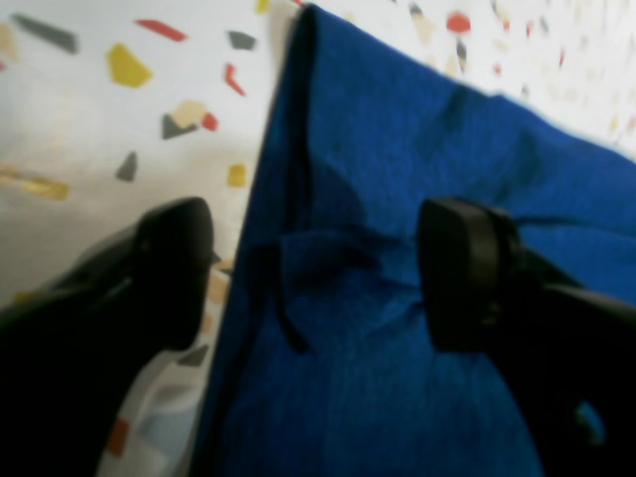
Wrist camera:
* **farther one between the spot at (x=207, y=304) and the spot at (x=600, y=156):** the spot at (x=600, y=156)
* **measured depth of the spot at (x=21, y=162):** 95 millimeters
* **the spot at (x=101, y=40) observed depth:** 107 millimeters
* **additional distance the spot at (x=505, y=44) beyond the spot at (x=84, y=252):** 91 millimeters
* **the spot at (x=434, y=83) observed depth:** 165 millimeters
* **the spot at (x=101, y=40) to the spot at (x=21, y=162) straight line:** 43 millimeters
